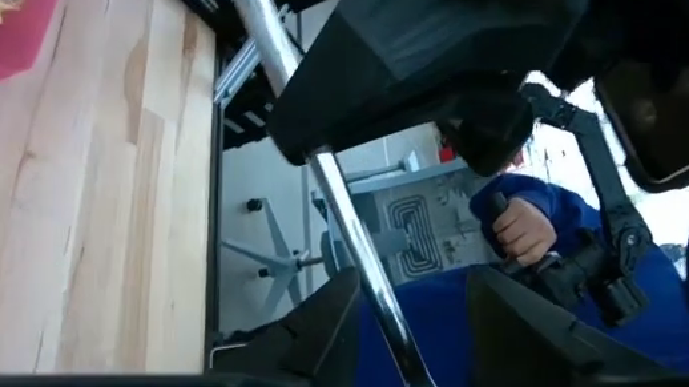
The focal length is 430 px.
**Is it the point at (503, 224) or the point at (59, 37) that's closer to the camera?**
the point at (59, 37)

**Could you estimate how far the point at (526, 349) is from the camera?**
7.0cm

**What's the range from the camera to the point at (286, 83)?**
11.7cm

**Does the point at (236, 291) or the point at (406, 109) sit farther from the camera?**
the point at (236, 291)

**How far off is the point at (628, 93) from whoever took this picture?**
13.3cm

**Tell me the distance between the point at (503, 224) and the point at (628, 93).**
52.2cm

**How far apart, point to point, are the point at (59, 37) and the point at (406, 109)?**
37.2cm

